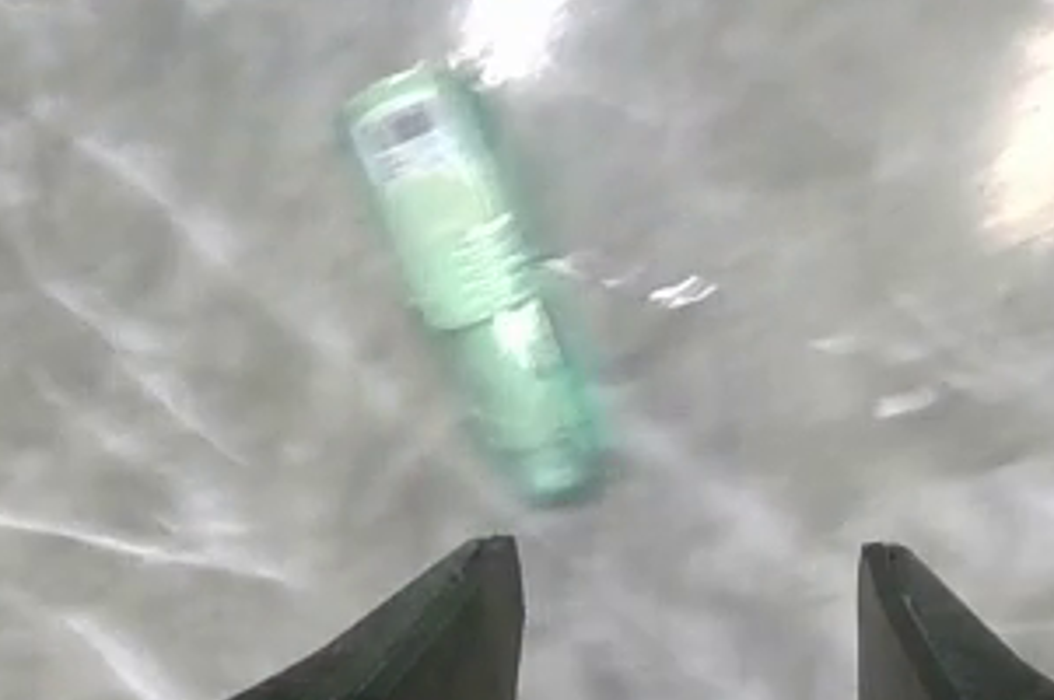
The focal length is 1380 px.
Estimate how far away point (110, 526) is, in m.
0.28
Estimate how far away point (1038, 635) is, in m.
0.27
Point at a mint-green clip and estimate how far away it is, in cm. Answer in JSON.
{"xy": [477, 330], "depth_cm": 26.2}
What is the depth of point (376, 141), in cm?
25.9
